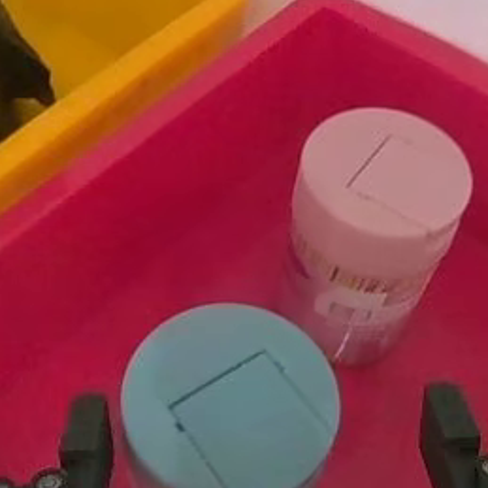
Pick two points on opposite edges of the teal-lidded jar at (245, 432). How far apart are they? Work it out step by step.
Actual span ≈ 4.6 cm
Edge pixels: (126, 443), (338, 425)
Span in pixels = √((338 − 126)² + (443 − 425)²) = 213 px
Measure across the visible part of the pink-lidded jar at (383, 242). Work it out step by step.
Actual span ≈ 4.4 cm
Edge pixels: (292, 205), (435, 264)
Span in pixels = √((435 − 292)² + (264 − 205)²) = 155 px
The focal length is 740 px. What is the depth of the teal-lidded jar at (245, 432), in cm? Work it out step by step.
Distance = focal length × actual span ÷ span in pixels = 740 × 4.6 ÷ 213 = 16.0 cm
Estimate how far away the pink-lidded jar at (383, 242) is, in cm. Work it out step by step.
Distance = focal length × actual span ÷ span in pixels = 740 × 4.4 ÷ 155 = 21.0 cm
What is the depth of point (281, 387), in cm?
16.6
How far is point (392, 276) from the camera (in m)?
0.212
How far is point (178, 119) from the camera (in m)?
0.236
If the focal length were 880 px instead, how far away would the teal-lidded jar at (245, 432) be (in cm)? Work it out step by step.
Distance = focal length × actual span ÷ span in pixels = 880 × 4.6 ÷ 213 = 19.0 cm
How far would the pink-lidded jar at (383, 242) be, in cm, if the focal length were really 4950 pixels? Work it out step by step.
Distance = focal length × actual span ÷ span in pixels = 4950 × 4.4 ÷ 155 = 140.5 cm
